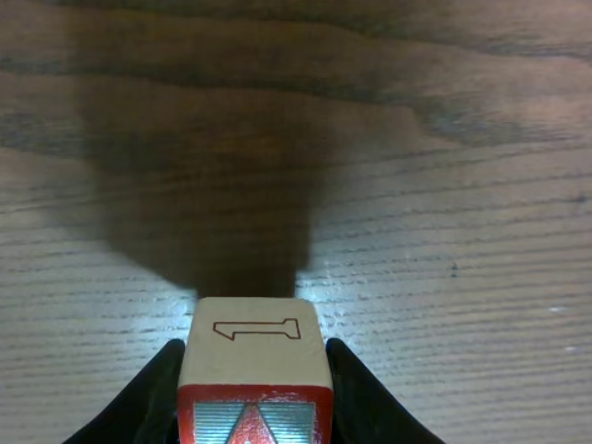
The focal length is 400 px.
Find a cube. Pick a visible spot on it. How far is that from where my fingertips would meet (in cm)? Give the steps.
Where the fingertips would meet: pixel (244, 364), depth: about 9.5 cm
Cube: pixel (254, 395), depth: about 7.2 cm
Ahead = object depth - fingertip depth = 7.2 - 9.5 = -2.3 cm
Right of the fingertips: about 0.2 cm
Down from the fingertips: about -0.3 cm
Total distance = sqrt(ahead^2 + right^2 + down^2) = sqrt((-2.3)^2 + 0.2^2 + (-0.3)^2) = 2.3 cm
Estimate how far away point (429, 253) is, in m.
0.111
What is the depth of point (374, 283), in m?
0.114
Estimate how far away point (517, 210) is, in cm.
10.8
